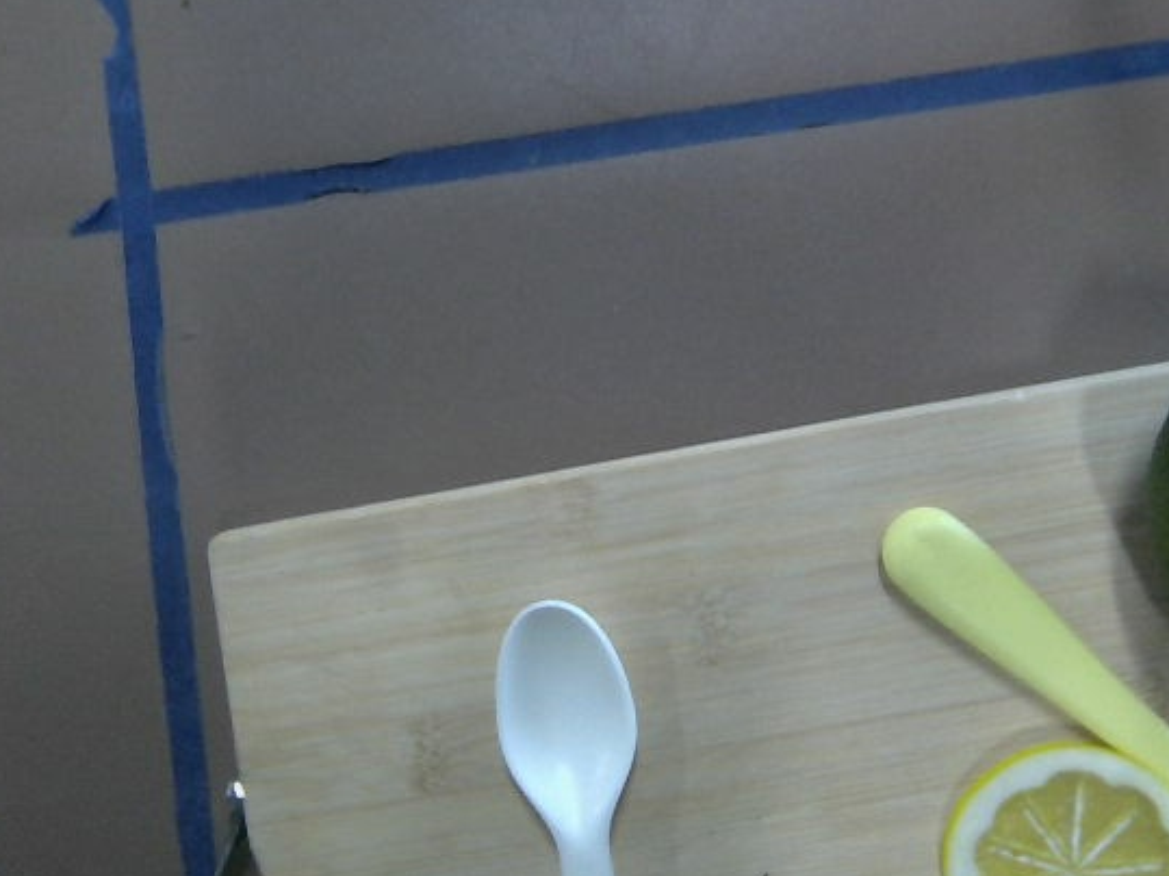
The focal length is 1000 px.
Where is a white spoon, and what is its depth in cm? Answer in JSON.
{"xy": [564, 705], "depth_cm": 24.4}
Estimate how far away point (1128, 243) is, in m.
0.268
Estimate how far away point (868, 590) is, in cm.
25.0
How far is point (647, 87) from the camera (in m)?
0.277
